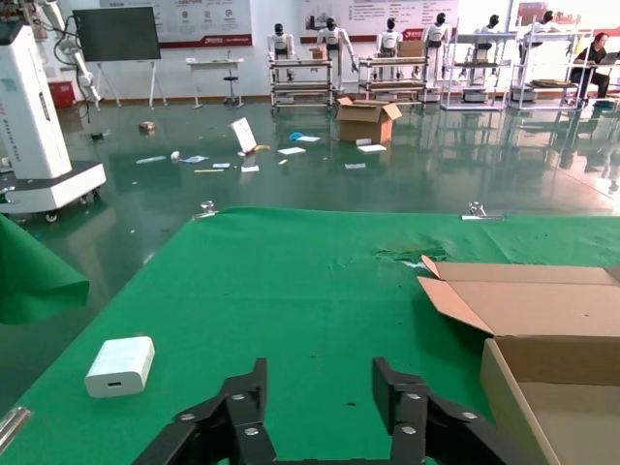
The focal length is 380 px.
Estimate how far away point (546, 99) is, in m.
4.95
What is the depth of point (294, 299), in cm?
56.3
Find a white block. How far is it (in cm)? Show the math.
Location: (119, 366)
Endpoints: (116, 339), (123, 395)
Apparent span = √((123 - 116)² + (395 - 339)²) = 56 px
Actual span ≈ 6.4 cm
Depth = focal length · actual span / apparent span = 380 · 6.4 / 56 = 43.4 cm
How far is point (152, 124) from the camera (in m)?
4.68
